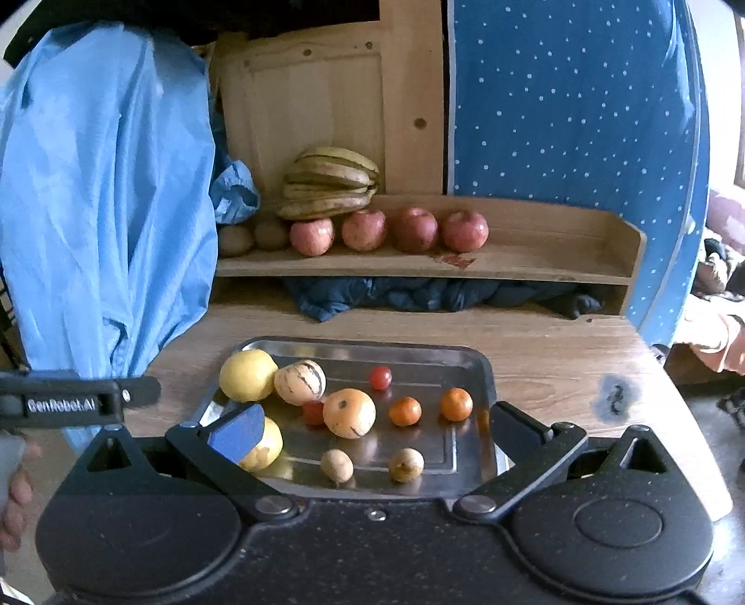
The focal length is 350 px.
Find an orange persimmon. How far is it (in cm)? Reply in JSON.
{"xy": [349, 413], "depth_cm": 29.3}
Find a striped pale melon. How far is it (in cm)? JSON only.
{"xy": [299, 382], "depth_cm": 32.2}
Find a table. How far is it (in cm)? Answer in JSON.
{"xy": [582, 359], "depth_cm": 38.4}
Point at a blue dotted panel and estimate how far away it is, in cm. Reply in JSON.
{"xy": [573, 103], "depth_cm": 38.0}
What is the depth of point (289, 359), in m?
0.408
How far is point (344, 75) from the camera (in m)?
0.416
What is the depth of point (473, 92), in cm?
40.5
